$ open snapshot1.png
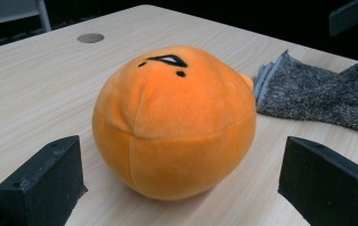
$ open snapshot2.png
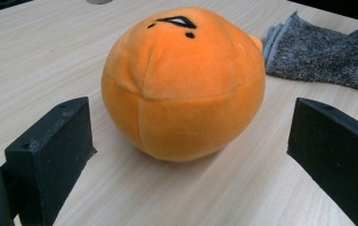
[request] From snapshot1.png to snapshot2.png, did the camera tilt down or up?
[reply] down
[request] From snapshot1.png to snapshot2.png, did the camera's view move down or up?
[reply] down
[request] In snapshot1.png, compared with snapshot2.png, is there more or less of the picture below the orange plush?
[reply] less
